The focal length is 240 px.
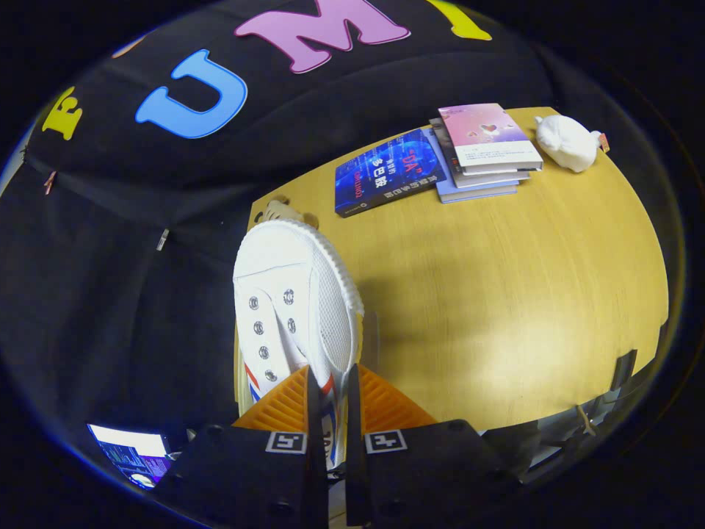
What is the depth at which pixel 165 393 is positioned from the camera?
606 mm

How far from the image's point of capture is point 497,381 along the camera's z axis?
291mm

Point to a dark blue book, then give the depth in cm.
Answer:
[385,176], 49.4 cm

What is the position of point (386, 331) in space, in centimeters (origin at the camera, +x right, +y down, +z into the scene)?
(6.5, 14.2, 42.7)

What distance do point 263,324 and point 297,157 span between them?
75.9 centimetres

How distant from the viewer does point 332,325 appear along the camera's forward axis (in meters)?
0.129

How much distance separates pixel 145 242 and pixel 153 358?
574 mm

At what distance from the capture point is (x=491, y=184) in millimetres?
381

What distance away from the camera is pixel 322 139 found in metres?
0.665

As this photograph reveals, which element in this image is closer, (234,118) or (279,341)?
(279,341)

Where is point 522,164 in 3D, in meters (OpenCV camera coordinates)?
(0.301, -0.204, 0.307)

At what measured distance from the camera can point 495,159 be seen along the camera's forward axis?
329 millimetres

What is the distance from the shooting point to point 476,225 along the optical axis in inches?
16.16

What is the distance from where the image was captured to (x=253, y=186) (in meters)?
0.841

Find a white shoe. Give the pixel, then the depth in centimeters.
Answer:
(293, 301), 13.7 centimeters

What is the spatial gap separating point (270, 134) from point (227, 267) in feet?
2.411

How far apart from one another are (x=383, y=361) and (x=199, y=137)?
891 millimetres

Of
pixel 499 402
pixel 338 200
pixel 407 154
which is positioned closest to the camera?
pixel 499 402

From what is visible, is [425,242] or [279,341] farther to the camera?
[425,242]

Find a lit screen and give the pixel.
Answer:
[131,454]
